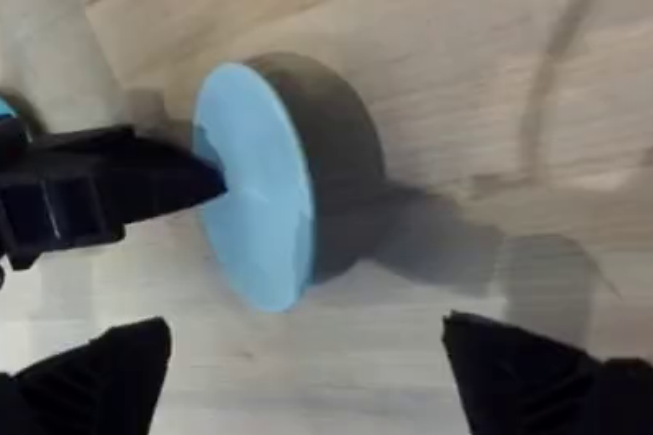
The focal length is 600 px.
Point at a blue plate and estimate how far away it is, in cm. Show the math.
Location: (256, 220)
Endpoints: (243, 66), (267, 311)
Size in pixels = sqrt((267 - 243)**2 + (311 - 66)**2) = 246 px
Physical size ~ 11.2 cm
Distance from the camera = focal length * physical size / size in pixels = 600 * 11.2 / 246 = 27.3 cm
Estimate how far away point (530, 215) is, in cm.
24.2
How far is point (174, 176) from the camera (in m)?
0.28
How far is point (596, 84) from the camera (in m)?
0.21
